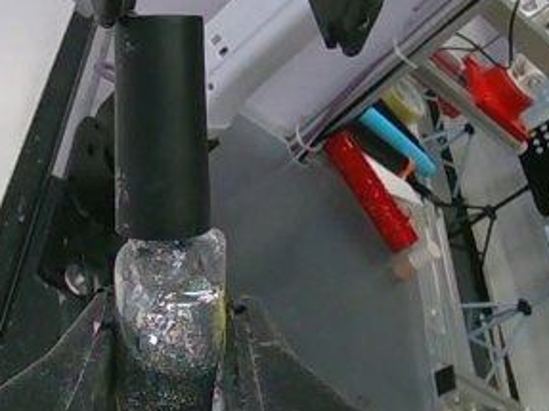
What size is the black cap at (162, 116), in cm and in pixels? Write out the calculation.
Real span ~ 3.5 cm
Endpoints: (162, 16), (162, 239)
Span in pixels = 239 - 16 = 223 px
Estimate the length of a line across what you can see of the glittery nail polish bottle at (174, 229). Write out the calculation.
Real span ~ 1.5 cm
Endpoints: (117, 231), (211, 228)
Span in pixels = sqrt((211 - 117)**2 + (231 - 228)**2) = 94 px
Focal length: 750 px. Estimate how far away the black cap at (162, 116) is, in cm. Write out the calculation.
Depth = focal length * real span / span in pixels = 750 * 3.5 / 223 = 11.8 cm
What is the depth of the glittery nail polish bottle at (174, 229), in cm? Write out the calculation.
Depth = focal length * real span / span in pixels = 750 * 1.5 / 94 = 12.0 cm
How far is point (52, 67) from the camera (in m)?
0.74
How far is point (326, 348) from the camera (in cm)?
77.7
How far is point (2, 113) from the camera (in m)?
0.67
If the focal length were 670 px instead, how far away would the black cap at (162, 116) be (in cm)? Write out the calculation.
Depth = focal length * real span / span in pixels = 670 * 3.5 / 223 = 10.5 cm
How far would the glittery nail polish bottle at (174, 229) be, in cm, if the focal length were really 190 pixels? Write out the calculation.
Depth = focal length * real span / span in pixels = 190 * 1.5 / 94 = 3.0 cm
